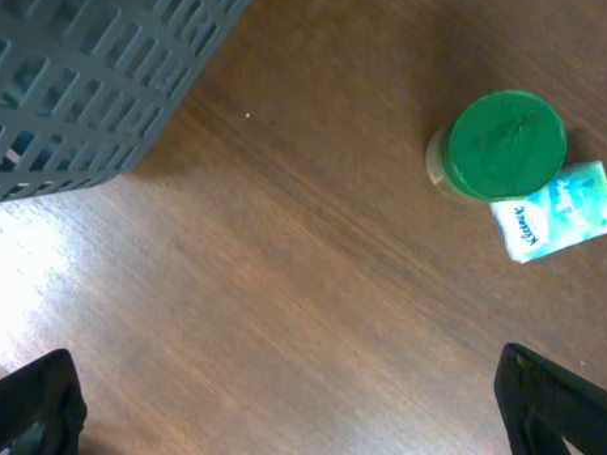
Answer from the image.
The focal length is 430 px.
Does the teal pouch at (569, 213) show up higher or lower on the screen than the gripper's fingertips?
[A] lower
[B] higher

[B]

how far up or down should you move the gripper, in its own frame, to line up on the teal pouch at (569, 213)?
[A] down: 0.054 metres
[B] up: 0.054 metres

[A]

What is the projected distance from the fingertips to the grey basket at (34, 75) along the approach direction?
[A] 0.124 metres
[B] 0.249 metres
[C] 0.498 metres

[A]

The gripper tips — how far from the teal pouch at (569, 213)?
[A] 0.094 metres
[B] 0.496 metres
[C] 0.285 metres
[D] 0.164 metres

[C]

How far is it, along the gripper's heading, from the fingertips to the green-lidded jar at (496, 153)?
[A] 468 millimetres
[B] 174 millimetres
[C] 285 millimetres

[B]

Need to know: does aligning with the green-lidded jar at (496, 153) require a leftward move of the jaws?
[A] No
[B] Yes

[A]

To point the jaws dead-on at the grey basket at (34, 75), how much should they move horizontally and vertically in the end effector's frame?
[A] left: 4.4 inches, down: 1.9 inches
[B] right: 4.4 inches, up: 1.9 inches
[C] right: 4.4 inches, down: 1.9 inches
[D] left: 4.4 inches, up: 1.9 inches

[D]

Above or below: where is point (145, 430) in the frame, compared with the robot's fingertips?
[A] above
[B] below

[B]

